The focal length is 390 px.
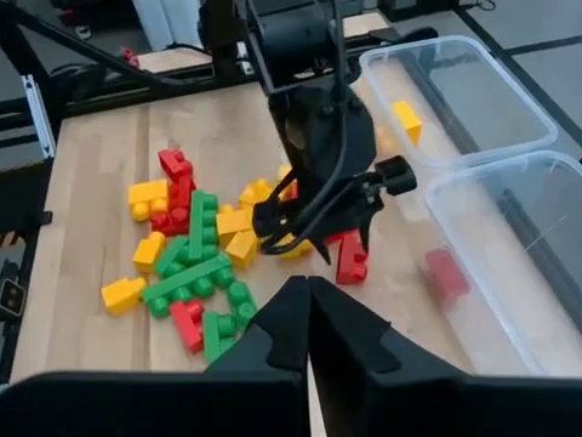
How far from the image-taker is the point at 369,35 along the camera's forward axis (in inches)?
34.73

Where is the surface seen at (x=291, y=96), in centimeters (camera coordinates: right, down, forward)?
(0.0, -10.9, 35.1)

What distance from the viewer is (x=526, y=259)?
560 millimetres

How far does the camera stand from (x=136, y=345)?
1.660 ft

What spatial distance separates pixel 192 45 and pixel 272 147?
1.373ft

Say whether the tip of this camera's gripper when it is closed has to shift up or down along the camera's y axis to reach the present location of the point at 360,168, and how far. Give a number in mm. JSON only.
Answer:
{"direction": "up", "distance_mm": 65}

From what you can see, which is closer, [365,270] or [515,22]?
[365,270]

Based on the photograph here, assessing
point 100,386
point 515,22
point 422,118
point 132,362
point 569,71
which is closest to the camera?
point 100,386

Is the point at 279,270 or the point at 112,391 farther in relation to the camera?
the point at 279,270

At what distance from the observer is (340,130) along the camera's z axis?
0.34 meters

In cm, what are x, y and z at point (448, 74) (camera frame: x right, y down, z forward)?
(27.2, -25.0, 69.3)

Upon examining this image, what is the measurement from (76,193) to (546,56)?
272.1 centimetres

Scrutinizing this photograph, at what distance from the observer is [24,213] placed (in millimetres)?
692

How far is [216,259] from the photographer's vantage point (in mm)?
540

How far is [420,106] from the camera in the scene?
29.95 inches

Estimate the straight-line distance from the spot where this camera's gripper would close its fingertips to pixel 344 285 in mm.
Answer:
451

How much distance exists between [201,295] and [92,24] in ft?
9.38

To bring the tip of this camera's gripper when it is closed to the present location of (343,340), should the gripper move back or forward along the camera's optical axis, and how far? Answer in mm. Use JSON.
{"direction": "back", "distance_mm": 40}

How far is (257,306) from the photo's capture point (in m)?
0.53

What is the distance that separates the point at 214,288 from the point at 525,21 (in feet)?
9.92

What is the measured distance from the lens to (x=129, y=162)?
2.322 ft

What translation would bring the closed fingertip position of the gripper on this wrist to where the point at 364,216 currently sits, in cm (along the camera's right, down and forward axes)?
(7.0, -2.1, 29.8)

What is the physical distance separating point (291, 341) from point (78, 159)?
2.541 feet

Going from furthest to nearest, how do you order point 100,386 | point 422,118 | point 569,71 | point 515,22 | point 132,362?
point 515,22 → point 569,71 → point 422,118 → point 132,362 → point 100,386

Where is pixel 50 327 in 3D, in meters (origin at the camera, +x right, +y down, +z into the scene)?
(-0.335, 0.151, 0.523)

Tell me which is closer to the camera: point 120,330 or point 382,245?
point 120,330

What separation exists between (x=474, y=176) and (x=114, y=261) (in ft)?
1.68
